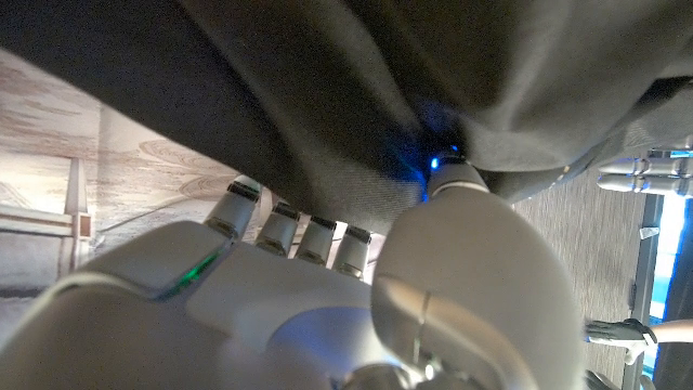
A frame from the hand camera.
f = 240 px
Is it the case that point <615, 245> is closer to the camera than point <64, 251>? no
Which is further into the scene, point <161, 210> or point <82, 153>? point <161, 210>
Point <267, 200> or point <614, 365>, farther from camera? point <614, 365>
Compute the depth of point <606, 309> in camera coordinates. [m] 1.512 m
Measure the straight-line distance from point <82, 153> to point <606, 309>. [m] 2.407 m
